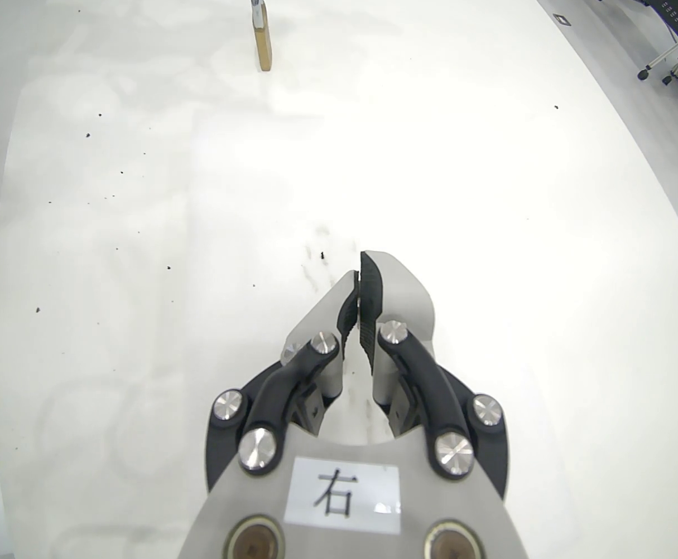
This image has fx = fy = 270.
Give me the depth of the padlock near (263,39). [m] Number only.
0.204
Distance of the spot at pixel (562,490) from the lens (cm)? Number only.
15.6
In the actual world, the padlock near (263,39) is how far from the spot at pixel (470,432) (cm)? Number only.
28.7
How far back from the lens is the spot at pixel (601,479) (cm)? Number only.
15.9
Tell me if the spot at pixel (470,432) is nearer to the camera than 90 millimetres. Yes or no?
Yes
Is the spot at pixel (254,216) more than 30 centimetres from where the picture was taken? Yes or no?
No
